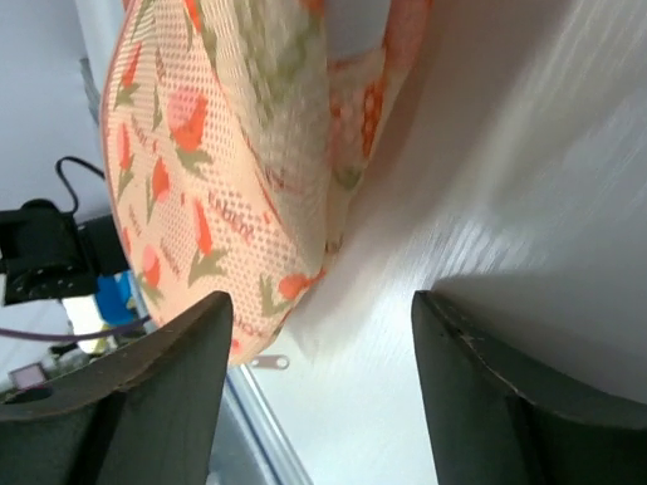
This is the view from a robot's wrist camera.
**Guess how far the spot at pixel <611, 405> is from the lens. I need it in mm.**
68

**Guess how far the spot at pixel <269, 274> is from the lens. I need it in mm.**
166

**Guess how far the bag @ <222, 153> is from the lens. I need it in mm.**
155

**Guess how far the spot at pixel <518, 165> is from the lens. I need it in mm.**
102

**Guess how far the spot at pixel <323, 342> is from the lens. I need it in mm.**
230

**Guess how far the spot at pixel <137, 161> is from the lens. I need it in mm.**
246

